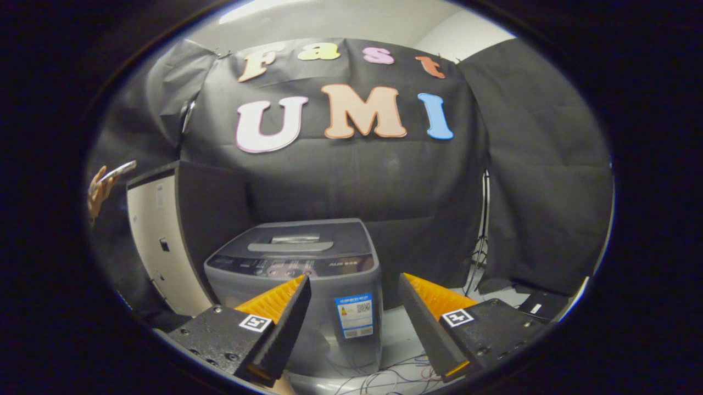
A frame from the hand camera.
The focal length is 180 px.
Q: Determine whether the spot at (424,173) is positioned at a distance of less than 50 in from the camera.
A: yes
Q: Determine whether the spot at (385,92) is positioned at a distance of less than 40 in from the camera.
A: yes
Q: Determine whether the spot at (456,108) is positioned at a distance of less than 15 in from the camera.
A: no
